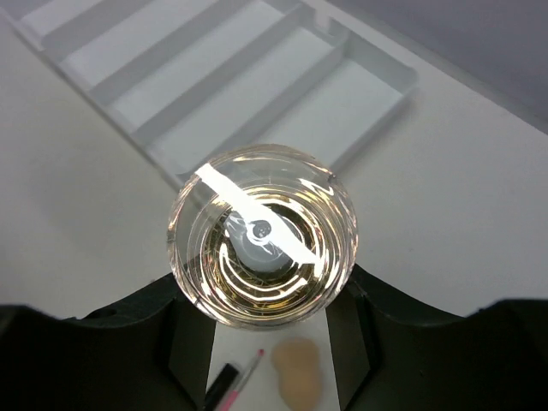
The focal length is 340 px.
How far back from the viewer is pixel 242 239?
85mm

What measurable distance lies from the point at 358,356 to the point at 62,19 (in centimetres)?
55.3

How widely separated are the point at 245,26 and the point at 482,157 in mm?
326

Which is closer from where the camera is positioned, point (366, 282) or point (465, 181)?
point (366, 282)

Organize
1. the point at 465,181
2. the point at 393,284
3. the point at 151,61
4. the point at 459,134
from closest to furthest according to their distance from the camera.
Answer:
the point at 393,284, the point at 465,181, the point at 459,134, the point at 151,61

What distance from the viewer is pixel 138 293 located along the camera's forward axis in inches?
3.55

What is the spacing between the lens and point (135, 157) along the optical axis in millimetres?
366

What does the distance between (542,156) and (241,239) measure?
41.2cm

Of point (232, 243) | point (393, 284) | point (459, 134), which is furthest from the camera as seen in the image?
point (459, 134)

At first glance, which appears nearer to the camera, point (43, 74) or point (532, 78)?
point (532, 78)

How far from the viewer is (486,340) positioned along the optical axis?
0.038m

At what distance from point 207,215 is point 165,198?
0.279 m

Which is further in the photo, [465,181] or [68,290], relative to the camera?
[465,181]

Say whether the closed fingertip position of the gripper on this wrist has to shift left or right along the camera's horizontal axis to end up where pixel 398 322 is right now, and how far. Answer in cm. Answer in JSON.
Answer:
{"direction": "right", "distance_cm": 2.4}

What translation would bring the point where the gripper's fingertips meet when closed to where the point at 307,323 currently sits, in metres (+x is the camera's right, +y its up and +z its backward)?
(0.033, -0.085, -0.150)

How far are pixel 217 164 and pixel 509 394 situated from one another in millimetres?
70

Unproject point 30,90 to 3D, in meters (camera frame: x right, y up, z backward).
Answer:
(-0.292, 0.138, -0.404)

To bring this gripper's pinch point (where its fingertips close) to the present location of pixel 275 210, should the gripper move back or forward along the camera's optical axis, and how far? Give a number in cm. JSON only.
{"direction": "back", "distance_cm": 6.2}

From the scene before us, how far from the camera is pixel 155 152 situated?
0.363m

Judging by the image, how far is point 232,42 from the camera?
0.422 m

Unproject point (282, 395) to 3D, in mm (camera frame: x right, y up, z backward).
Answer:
(9, -149, -261)

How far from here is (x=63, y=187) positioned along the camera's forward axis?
0.353 metres

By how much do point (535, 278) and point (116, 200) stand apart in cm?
41.4

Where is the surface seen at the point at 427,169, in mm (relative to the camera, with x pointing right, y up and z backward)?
(166, 37, -357)

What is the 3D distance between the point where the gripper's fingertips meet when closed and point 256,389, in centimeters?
18.6

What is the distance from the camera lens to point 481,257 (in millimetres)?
319

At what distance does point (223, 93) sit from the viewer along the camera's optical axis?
0.392 metres
